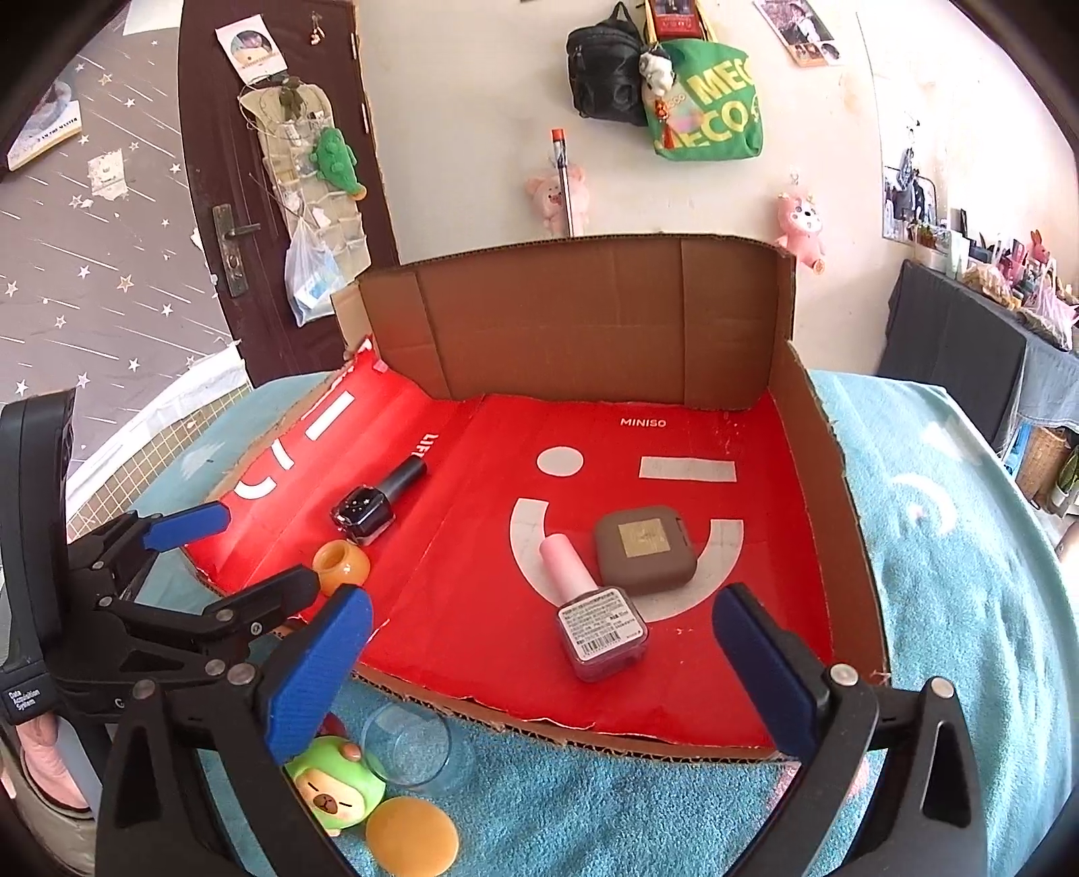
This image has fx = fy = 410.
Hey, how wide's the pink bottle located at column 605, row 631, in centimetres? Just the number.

3.1

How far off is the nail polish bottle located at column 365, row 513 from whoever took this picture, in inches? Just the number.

9.7

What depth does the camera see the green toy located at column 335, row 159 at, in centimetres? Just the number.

85.3

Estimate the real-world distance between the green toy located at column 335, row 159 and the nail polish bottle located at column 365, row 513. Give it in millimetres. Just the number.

1226

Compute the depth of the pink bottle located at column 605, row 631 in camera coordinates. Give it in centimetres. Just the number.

16.3

